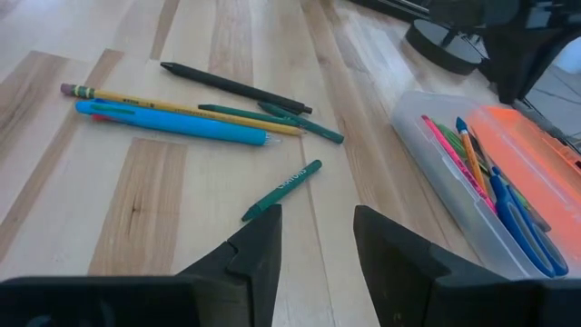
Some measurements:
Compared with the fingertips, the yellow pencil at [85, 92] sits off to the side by sixteen centimetres left.
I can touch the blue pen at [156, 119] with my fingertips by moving eleven centimetres left, one centimetre up and twelve centimetres forward.
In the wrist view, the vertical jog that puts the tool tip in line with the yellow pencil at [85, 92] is three centimetres up.
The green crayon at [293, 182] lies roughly twelve centimetres from the fingertips.
